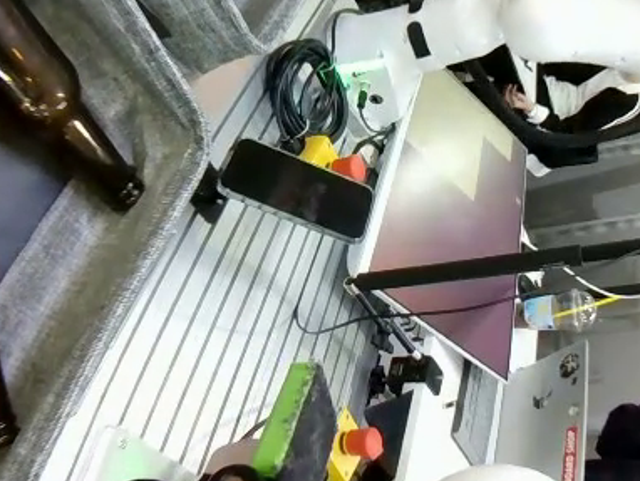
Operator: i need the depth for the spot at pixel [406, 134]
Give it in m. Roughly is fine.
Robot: 1.00m
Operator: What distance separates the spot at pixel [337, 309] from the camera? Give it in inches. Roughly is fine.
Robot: 35in
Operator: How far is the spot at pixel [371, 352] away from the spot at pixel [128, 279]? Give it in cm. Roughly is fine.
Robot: 67cm
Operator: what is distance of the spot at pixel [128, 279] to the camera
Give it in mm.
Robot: 310mm
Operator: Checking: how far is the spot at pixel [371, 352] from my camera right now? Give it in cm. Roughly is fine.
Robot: 94cm
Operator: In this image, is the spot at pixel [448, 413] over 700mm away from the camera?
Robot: Yes
